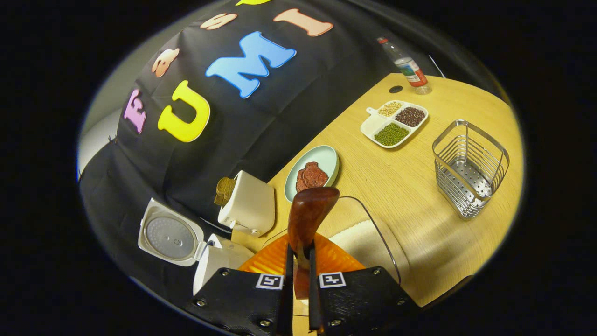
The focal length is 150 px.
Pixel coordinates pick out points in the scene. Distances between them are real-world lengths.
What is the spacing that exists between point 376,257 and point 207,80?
2.956 feet

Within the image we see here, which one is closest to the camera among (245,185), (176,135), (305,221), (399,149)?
(305,221)

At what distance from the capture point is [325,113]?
630 mm

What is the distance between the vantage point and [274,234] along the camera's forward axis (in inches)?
16.55

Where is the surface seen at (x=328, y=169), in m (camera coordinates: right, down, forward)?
(0.078, -0.002, 0.405)

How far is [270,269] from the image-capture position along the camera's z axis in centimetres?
7.7

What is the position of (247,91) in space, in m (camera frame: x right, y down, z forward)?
(-0.230, -0.392, 0.552)

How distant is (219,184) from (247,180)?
99 millimetres

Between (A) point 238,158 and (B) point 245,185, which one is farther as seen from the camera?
(A) point 238,158

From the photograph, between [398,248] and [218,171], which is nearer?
[398,248]

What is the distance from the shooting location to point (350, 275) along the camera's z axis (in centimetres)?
6.2

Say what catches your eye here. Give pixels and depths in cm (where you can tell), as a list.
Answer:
- wooden table [419, 210]: 17.1 cm
- white toaster [250, 207]: 41.9 cm
- rice cooker [210, 261]
- wire chopstick holder [468, 168]
- water bottle [406, 67]
- wooden spoon [307, 219]: 9.1 cm

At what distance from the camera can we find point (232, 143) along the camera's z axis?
2.207ft

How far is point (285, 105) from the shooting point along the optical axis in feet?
1.978

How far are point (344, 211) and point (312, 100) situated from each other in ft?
1.770

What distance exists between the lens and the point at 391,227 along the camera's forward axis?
7.67 inches

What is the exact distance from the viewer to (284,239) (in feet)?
0.400

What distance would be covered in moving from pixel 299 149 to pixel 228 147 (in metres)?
0.351
